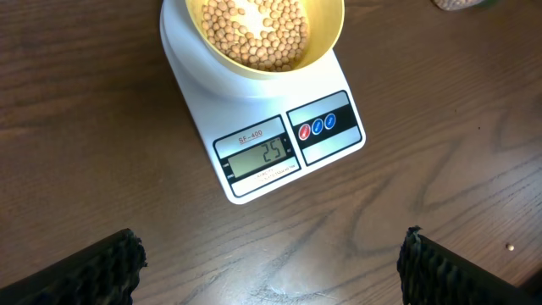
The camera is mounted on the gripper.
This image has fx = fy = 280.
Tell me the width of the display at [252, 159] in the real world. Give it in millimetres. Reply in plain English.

18 mm

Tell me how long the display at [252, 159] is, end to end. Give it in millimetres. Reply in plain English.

52 mm.

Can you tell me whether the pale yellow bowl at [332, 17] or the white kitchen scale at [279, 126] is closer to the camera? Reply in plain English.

The pale yellow bowl is in front.

